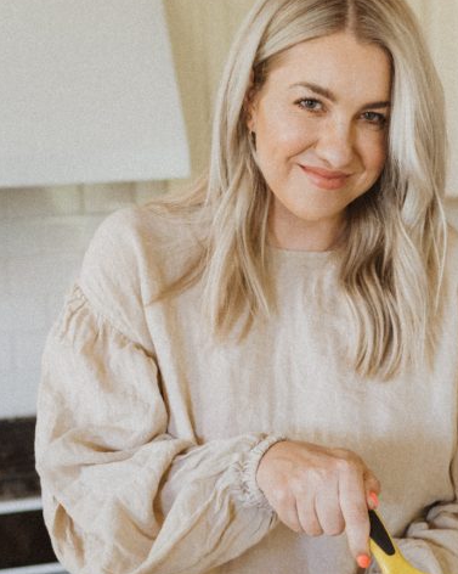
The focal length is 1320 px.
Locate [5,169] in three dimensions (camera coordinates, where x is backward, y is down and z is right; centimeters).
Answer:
(-239, -20, -39)

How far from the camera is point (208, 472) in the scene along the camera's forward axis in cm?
125

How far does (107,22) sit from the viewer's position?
96.7 inches

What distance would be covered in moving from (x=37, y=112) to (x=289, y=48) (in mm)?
1100

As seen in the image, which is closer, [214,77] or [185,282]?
[185,282]

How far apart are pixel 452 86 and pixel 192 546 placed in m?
1.65

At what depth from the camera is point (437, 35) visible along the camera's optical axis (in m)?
2.67

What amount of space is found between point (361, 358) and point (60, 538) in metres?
0.37

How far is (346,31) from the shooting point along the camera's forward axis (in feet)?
4.51

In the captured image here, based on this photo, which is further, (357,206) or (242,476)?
(357,206)

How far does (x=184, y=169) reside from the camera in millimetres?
2439

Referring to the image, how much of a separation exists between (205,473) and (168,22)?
4.85 ft

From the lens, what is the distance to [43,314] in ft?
9.42

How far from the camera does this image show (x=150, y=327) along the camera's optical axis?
55.2 inches

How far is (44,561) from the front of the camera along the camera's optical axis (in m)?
2.25

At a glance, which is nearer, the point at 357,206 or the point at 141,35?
the point at 357,206

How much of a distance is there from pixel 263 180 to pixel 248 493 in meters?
0.40

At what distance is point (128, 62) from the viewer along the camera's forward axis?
2452 millimetres

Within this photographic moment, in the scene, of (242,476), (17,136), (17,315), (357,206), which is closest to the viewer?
(242,476)

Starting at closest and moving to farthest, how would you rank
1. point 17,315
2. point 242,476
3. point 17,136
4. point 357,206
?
point 242,476
point 357,206
point 17,136
point 17,315

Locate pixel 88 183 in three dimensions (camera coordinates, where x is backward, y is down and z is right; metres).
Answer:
(-2.60, -0.20, -0.27)

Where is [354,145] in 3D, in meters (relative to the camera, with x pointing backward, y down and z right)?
(-1.39, -0.15, 0.13)

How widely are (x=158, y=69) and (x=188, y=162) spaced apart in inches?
6.9
